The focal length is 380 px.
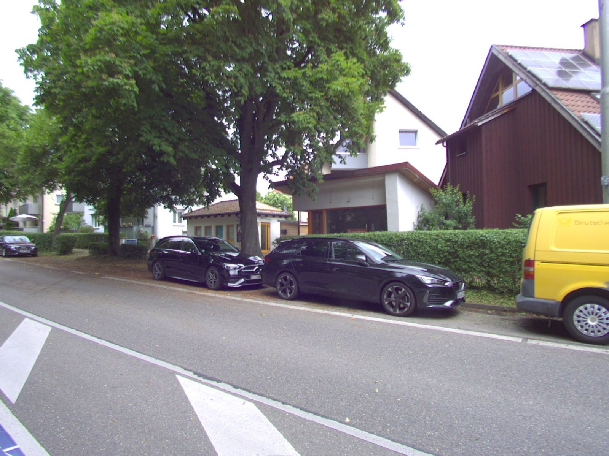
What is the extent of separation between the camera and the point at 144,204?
19100mm

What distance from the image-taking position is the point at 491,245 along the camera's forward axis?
866 cm

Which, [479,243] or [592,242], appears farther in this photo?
[479,243]

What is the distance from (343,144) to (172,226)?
74.6 ft

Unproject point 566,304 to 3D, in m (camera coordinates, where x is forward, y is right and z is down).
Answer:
(5.79, 3.80, 1.08)

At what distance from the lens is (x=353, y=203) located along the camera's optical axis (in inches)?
668

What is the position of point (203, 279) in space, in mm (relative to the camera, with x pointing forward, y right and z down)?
(10471, -2847, 1416)

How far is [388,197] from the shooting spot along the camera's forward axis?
1551cm

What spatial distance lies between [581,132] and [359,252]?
8951 millimetres

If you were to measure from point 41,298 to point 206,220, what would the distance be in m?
18.4

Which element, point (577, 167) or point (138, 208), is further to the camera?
point (138, 208)

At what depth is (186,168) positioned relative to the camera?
17.0 m

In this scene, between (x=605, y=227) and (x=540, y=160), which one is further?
(x=540, y=160)

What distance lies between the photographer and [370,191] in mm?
16510

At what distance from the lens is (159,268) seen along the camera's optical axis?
11.6 metres

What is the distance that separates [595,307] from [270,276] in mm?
5902

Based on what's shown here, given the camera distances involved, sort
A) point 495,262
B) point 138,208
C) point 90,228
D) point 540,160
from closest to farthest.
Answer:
point 495,262
point 540,160
point 138,208
point 90,228

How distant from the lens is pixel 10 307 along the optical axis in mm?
7216

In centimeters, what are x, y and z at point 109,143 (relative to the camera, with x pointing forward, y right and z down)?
(1665, -886, -373)

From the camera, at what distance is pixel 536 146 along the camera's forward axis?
14.5 m

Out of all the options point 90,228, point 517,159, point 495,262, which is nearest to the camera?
point 495,262

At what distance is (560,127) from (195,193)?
15.7m

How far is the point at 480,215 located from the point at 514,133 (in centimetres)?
345
